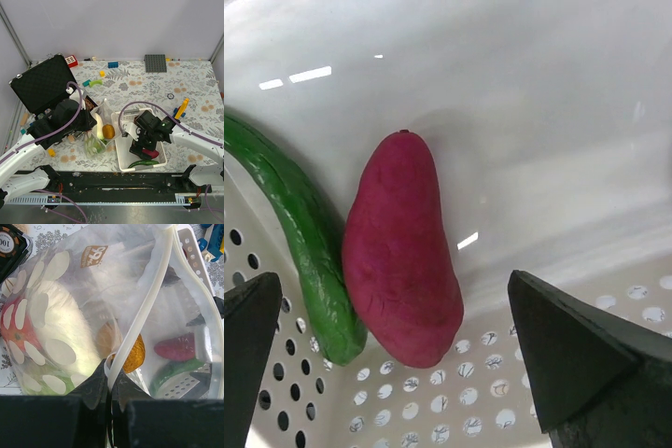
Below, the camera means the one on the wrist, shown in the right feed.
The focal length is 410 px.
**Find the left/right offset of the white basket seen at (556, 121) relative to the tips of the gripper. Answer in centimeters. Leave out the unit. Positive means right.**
7.2

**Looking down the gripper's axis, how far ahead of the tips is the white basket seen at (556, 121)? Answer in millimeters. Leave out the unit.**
70

